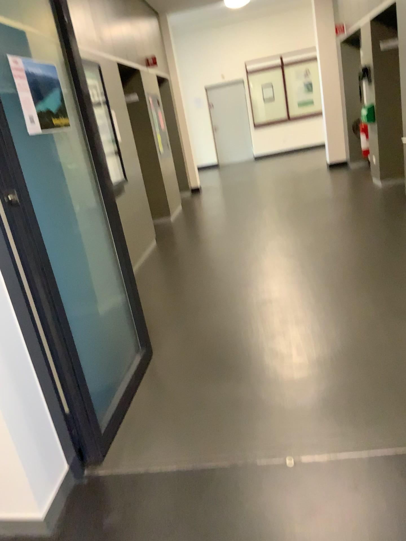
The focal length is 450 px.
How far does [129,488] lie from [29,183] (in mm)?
1255

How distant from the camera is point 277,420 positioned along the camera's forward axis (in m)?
2.05

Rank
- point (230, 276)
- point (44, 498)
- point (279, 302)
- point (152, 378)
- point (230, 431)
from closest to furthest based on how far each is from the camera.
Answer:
point (44, 498)
point (230, 431)
point (152, 378)
point (279, 302)
point (230, 276)

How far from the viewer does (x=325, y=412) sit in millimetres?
2041

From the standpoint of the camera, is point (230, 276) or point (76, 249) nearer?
point (76, 249)

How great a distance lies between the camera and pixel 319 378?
2295 millimetres

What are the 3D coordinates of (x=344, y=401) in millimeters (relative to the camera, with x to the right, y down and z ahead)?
(650, 612, 2084)

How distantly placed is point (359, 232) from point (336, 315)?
5.93 feet

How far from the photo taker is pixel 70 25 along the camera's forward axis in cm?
221

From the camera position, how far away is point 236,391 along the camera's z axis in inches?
91.3

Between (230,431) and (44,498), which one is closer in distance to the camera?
(44,498)

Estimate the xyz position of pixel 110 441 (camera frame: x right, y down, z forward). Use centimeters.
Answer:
(-44, 80, 209)

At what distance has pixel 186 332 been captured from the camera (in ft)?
10.1

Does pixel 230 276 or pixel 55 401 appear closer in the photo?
pixel 55 401

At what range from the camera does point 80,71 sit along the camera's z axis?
7.52 ft

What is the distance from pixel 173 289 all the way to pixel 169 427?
185 cm

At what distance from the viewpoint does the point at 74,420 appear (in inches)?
75.4

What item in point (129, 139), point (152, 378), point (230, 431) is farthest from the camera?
point (129, 139)

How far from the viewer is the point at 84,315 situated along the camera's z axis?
82.6 inches

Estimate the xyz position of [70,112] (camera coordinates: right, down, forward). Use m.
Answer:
(-0.66, -0.77, 2.21)

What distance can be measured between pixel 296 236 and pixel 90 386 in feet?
10.2

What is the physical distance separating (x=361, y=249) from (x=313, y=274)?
0.67 m

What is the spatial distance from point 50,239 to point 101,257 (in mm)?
560
